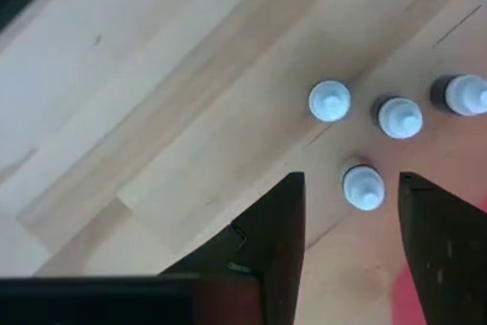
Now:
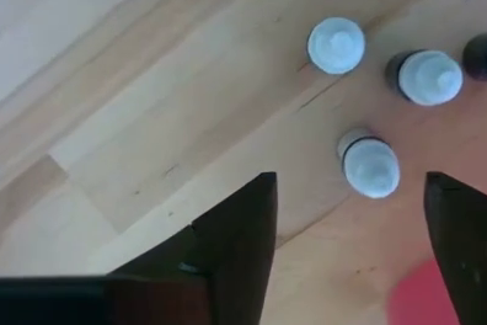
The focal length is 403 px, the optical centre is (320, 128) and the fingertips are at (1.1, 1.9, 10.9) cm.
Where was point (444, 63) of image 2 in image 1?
[408, 109]
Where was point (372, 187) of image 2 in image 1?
[364, 203]
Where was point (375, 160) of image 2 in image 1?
[365, 182]
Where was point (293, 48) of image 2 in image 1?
[298, 100]
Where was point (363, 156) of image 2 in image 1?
[356, 180]
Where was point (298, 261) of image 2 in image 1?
[317, 265]
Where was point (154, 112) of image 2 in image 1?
[196, 158]
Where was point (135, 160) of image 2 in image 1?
[184, 196]
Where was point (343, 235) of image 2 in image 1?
[349, 242]
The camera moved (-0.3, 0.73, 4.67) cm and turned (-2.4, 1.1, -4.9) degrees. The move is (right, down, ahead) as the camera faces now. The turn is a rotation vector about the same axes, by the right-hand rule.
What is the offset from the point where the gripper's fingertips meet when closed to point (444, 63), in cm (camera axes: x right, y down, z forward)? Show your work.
Same point in image 1: (408, 109)
Lens distortion: small
Without the rotation = (408, 109) rotated by (2.4, -1.1, 4.9) degrees = (402, 99)
Shift in x = 402 - 444 = -42 px
Pixels from centre = 402 - 320 = 82 px
Depth = (focal length * move right - pixels from centre * move ahead) / shift = (403 * (-0.3) - 82 * 4.67) / (-42) = (-120.9 - 382.94) / (-42) = -503.84 / (-42) = 12.0 cm
Right of the camera = (x - centre x) * depth / focal length = (444 - 320) * 12.0 / 403 = 3.7 cm
Down from the camera = (y - centre y) * depth / focal length = (63 - 128) * 12.0 / 403 = -1.9 cm
Offset = (right, down, depth) - fingertips = (3.7, -1.9, 12.0) - (1.1, 1.9, 10.9) = (2.6, -3.8, 1.1) cm
Between the fingers? no
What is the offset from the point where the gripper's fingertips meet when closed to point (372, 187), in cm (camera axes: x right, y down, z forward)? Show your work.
Same point in image 1: (364, 203)
Lens distortion: small
Without the rotation = (364, 203) rotated by (2.4, -1.1, 4.9) degrees = (350, 189)
Shift in x = 350 - 372 = -22 px
Pixels from centre = 350 - 320 = 30 px
Depth = (focal length * move right - pixels from centre * move ahead) / shift = (403 * (-0.3) - 30 * 4.67) / (-22) = (-120.9 - 140.1) / (-22) = -261 / (-22) = 11.9 cm
Right of the camera = (x - centre x) * depth / focal length = (372 - 320) * 11.9 / 403 = 1.5 cm
Down from the camera = (y - centre y) * depth / focal length = (187 - 128) * 11.9 / 403 = 1.7 cm
Offset = (right, down, depth) - fingertips = (1.5, 1.7, 11.9) - (1.1, 1.9, 10.9) = (0.4, -0.2, 1.0) cm
Between the fingers? maybe
